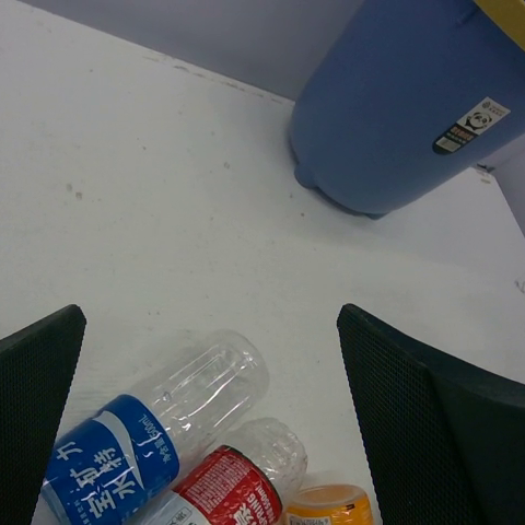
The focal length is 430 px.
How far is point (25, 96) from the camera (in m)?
0.40
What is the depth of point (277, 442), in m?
0.30
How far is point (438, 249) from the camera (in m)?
0.62
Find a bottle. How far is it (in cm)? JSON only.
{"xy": [154, 431], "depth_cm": 26.2}
